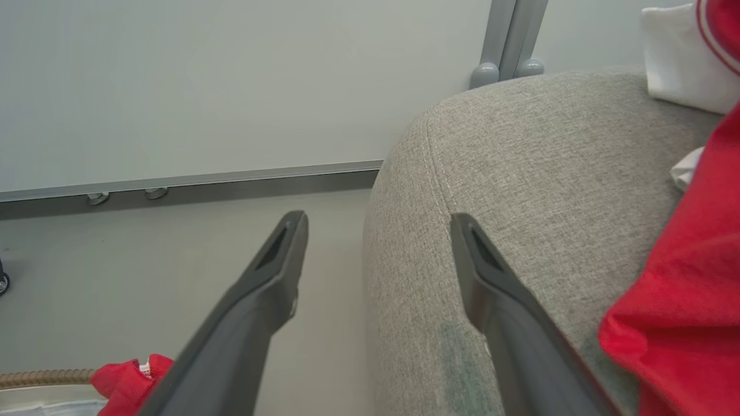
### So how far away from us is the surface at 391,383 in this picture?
roughly 6.9 inches

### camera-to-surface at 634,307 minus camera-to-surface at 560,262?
roughly -1.5 inches

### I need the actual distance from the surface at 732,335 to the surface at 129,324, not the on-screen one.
roughly 22.8 inches

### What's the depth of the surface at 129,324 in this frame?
roughly 18.7 inches

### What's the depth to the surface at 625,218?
roughly 5.4 inches

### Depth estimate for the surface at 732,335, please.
roughly 3.8 inches

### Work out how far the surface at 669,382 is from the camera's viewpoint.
roughly 3.6 inches

